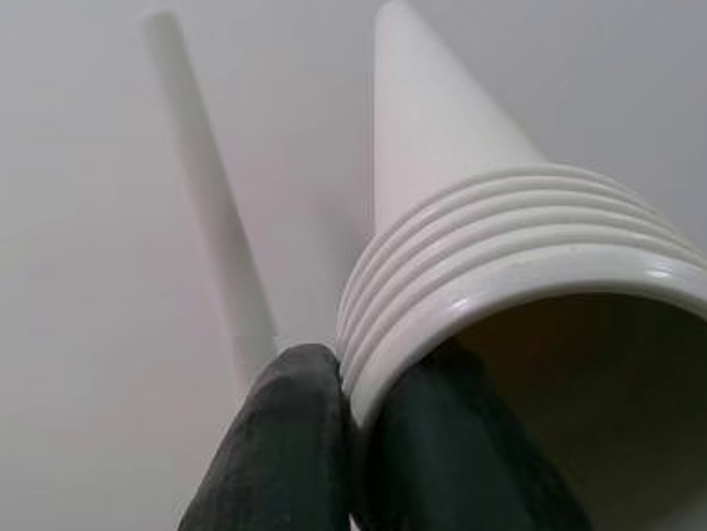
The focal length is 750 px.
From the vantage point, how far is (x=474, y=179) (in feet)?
0.301

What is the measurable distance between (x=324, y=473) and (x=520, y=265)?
28 mm

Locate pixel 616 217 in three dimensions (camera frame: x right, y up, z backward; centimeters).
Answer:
(2.8, 0.5, -8.3)

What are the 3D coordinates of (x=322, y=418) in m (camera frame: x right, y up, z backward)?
(-0.003, -0.014, -0.070)

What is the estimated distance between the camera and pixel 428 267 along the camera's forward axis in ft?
0.268

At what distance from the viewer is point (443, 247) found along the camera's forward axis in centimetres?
8.2

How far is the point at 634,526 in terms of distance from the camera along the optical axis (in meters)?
0.092

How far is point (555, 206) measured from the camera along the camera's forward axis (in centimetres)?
8.5

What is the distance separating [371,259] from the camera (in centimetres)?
9.2

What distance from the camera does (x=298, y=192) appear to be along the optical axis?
0.515 metres

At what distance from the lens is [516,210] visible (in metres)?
0.085

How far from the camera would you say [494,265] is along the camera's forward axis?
0.252 ft

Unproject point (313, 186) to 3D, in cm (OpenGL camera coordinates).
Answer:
(-2.9, 5.4, -51.4)

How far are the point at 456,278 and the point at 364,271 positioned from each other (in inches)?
0.65
